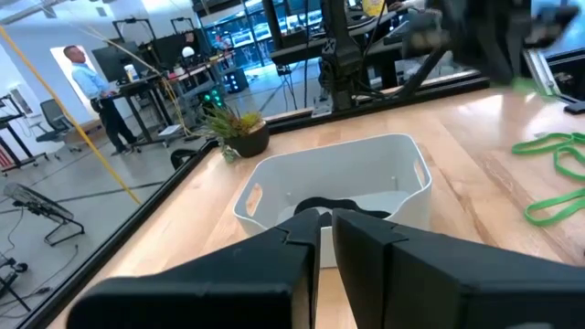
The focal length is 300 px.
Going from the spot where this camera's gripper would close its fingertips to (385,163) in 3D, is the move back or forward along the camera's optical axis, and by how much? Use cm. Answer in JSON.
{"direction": "forward", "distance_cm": 26.7}

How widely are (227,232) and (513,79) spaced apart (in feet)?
1.28

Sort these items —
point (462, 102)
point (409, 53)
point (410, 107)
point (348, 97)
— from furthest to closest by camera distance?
1. point (348, 97)
2. point (410, 107)
3. point (462, 102)
4. point (409, 53)

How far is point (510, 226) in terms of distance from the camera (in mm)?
291

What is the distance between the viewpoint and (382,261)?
0.06 m

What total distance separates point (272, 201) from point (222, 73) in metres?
4.59

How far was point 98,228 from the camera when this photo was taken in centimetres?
257.5

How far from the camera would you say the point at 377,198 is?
0.39 meters

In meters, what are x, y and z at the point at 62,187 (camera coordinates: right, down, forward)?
(-3.086, 0.267, 3.891)

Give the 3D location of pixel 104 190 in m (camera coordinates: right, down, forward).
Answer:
(-2.179, 0.262, 3.364)

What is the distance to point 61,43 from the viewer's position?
4264 millimetres

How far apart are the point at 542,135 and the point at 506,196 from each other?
16.3 cm

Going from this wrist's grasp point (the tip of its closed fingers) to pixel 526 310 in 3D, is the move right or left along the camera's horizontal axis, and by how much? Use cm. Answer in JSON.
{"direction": "right", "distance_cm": 1.7}

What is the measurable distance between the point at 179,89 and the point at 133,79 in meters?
0.60

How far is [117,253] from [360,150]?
0.40 metres

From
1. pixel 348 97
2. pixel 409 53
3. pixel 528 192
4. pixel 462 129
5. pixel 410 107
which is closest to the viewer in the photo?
pixel 528 192

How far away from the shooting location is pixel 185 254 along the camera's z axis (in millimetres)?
403

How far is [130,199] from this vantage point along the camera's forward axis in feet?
9.69

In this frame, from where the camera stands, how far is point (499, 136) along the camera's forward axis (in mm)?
445

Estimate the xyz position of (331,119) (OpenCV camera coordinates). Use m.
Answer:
(0.088, -0.117, 0.716)

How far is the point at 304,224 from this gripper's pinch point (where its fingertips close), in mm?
23

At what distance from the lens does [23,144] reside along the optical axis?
4.50 m

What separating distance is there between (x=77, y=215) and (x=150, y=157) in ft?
4.10

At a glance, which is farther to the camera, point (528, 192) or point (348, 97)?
point (348, 97)

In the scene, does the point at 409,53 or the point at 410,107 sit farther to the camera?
the point at 410,107

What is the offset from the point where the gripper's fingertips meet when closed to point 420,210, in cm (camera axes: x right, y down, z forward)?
(10.3, 2.0, 15.6)

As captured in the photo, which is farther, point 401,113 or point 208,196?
point 401,113
